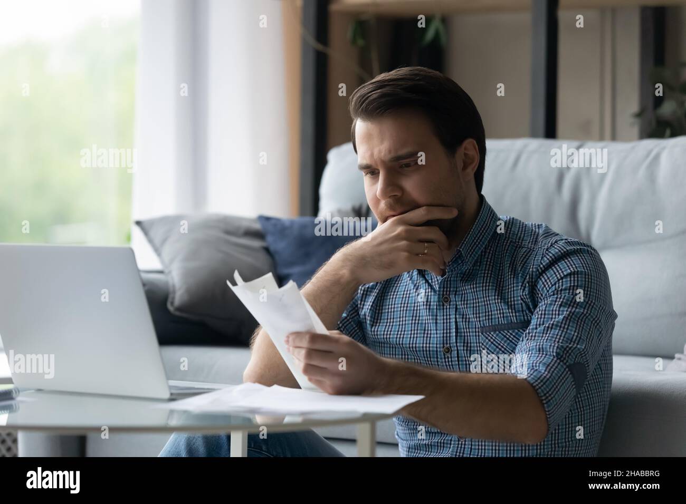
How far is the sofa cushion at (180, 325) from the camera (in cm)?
215.8
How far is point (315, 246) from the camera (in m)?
2.236
